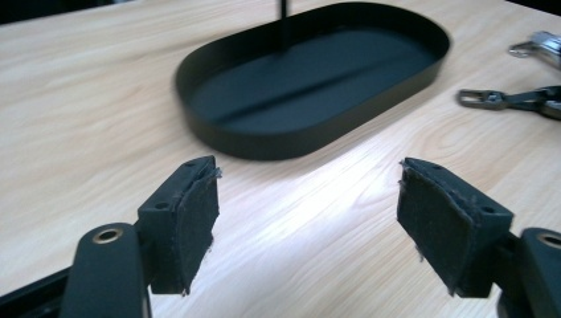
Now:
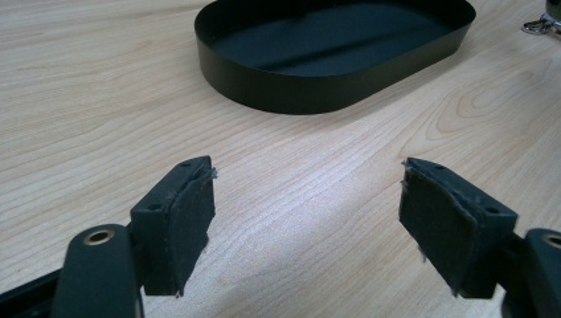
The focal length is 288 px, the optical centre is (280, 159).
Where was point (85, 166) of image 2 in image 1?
[73, 221]
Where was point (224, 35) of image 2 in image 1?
[207, 77]
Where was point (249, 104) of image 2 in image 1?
[221, 153]
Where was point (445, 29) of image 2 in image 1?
[426, 57]
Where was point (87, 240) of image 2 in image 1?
on the gripper
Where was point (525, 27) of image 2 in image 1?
[512, 49]
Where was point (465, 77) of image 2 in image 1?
[437, 112]
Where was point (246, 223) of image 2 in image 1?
[205, 277]
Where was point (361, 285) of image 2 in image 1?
out of view
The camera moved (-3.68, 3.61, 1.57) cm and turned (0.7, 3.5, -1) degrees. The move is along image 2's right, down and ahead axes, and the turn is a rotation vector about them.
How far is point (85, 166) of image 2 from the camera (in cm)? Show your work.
In image 1: (73, 221)
Lens distortion: small
Corrected for the turn = (73, 221) rotated by (-0.7, -3.5, 1) degrees = (43, 224)
Parallax in y = 224 − 166 = 58 px
Pixels from centre = 224 − 159 = 65 px
Depth = (focal length × move down − pixels from centre × move ahead) / parallax = (288 × 3.61 − 65 × 1.57) / 58 = (1039.68 − 102.05) / 58 = 937.63 / 58 = 16.2 cm
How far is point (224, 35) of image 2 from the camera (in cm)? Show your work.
In image 1: (207, 77)
Lens distortion: small
Corrected for the turn = (207, 77) rotated by (-0.7, -3.5, 1) degrees = (190, 78)
Parallax in y = 78 − 35 = 43 px
Pixels from centre = 78 − 159 = -81 px
Depth = (focal length × move down − pixels from centre × move ahead) / parallax = (288 × 3.61 − (-81) × 1.57) / 43 = (1039.68 − (-127.17)) / 43 = 1166.85 / 43 = 27.1 cm
